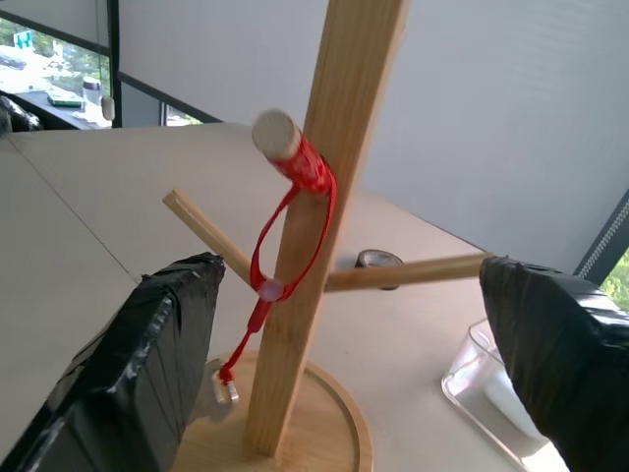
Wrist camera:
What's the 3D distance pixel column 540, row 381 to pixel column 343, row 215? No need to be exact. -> 8 cm
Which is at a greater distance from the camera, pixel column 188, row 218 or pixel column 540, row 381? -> pixel column 188, row 218
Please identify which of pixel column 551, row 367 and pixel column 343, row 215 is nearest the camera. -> pixel column 551, row 367
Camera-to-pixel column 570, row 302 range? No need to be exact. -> 7 cm
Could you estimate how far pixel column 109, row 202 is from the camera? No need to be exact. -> 44 cm
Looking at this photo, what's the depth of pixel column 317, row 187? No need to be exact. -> 12 cm
